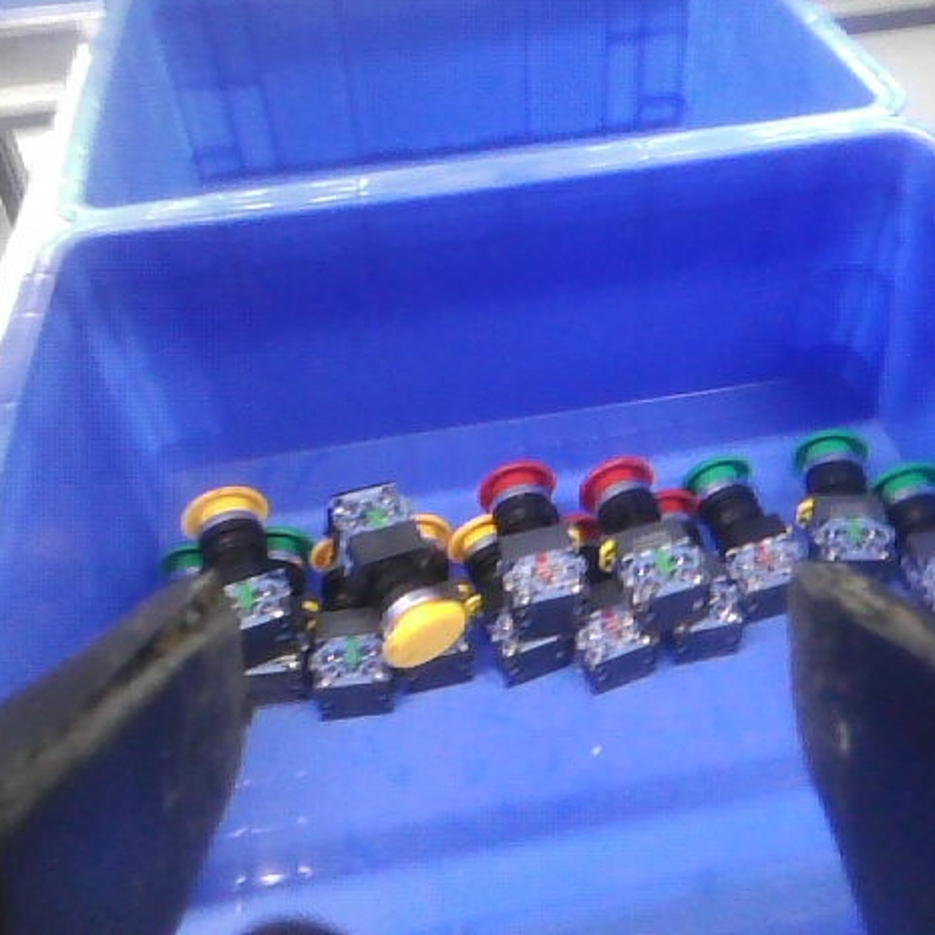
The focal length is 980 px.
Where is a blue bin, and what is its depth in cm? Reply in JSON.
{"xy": [234, 81], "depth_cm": 73.2}
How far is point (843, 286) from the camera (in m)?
0.537
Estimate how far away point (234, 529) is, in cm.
44.2
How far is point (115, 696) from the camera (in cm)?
8.0
